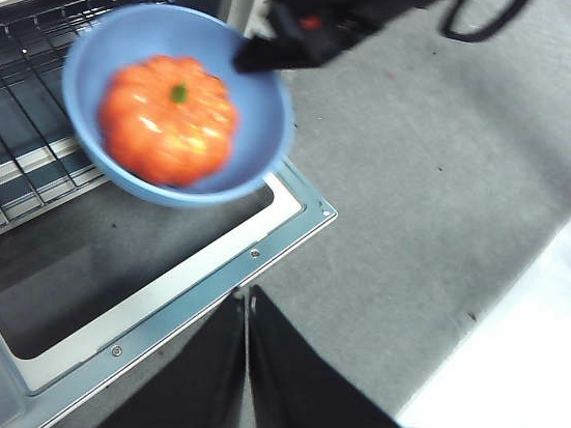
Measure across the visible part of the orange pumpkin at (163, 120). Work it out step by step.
True size ≈ 9.2 cm
Edge pixels: (99, 117), (236, 124)
Size in the image = √((236 − 99)² + (124 − 117)²) = 137 px
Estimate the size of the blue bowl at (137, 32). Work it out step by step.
True size ≈ 14.3 cm
Edge pixels: (99, 25), (251, 191)
Size in the image = √((251 − 99)² + (191 − 25)²) = 225 px
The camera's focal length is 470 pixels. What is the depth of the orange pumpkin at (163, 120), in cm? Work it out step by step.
Depth = focal length × true size ÷ size in the image = 470 × 9.2 ÷ 137 = 31.6 cm
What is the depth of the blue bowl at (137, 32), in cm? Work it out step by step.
Depth = focal length × true size ÷ size in the image = 470 × 14.3 ÷ 225 = 29.9 cm
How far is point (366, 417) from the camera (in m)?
0.07
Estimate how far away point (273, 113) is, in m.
0.35
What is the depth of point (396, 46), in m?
0.60
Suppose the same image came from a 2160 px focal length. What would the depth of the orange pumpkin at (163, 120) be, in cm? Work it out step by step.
Depth = focal length × true size ÷ size in the image = 2160 × 9.2 ÷ 137 = 145.1 cm
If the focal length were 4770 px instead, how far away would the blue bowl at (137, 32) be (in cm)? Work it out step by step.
Depth = focal length × true size ÷ size in the image = 4770 × 14.3 ÷ 225 = 303.2 cm
